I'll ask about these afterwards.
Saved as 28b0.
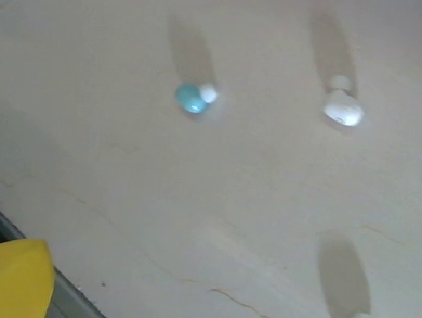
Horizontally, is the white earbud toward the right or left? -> right
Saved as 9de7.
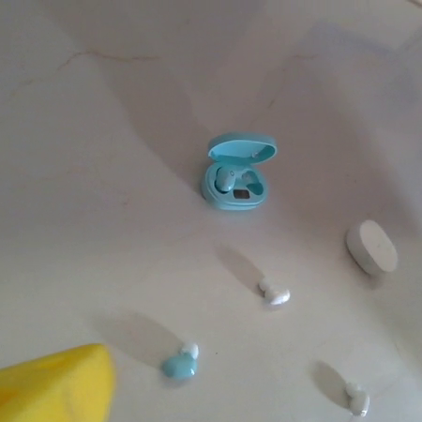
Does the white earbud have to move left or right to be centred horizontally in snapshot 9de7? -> left
